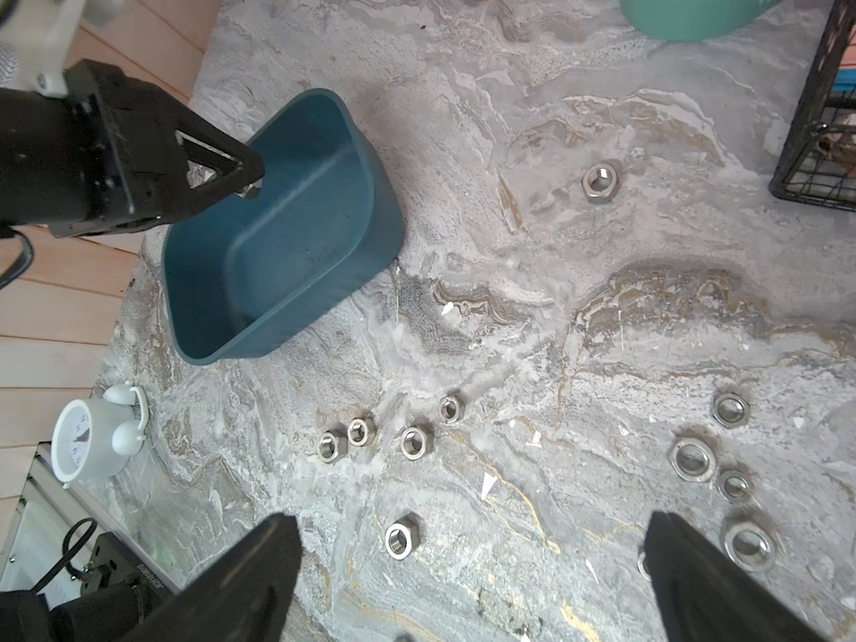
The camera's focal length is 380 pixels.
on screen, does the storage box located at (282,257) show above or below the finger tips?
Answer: Above.
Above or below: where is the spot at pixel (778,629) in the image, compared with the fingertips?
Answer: Below.
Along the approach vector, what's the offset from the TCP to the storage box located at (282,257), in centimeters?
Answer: 32.7 cm.
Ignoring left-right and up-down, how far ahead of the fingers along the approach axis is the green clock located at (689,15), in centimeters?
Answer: 26.0 cm.
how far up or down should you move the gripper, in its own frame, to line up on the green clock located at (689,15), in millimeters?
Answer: Up 144 mm.
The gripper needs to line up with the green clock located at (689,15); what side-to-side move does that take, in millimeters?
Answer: Right 146 mm.
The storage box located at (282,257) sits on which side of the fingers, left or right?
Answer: Left.
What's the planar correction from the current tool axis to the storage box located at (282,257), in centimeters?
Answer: Left 21.0 cm and down 4.2 cm.
